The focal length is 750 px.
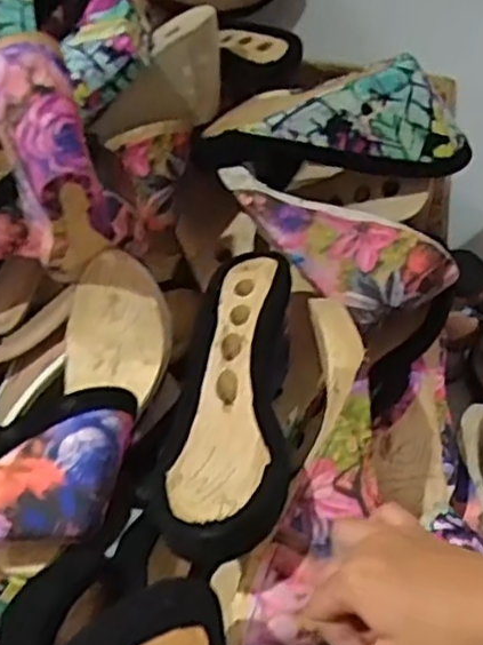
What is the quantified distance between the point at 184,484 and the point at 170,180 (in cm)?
27.8

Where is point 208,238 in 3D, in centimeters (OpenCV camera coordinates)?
(-2.9, -7.5, 66.7)

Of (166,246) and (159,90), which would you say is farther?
(166,246)

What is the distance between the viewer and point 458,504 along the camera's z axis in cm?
57.6

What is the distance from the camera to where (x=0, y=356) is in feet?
2.129

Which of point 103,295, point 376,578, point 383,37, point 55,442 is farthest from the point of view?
point 383,37

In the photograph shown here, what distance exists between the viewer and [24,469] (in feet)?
1.584

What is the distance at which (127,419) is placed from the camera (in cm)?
49.9

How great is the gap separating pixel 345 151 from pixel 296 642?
1.162 ft

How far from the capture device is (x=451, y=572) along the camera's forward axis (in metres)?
0.369

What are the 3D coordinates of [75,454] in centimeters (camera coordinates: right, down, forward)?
(-10.3, 8.2, 47.9)

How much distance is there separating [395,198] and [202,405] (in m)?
0.244

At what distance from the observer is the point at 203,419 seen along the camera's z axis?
1.630 feet

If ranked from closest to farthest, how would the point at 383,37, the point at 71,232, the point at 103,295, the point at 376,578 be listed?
the point at 376,578 < the point at 71,232 < the point at 103,295 < the point at 383,37

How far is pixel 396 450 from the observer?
559 millimetres

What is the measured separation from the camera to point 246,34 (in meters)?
0.701

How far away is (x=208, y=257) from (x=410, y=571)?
380 mm

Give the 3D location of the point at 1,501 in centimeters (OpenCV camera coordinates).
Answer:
(-14.9, 11.1, 48.2)

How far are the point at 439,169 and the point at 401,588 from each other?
0.330m

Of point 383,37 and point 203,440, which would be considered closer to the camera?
point 203,440

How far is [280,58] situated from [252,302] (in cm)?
25.4

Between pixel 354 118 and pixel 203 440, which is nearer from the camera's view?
pixel 203 440

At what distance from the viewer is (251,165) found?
0.624 meters
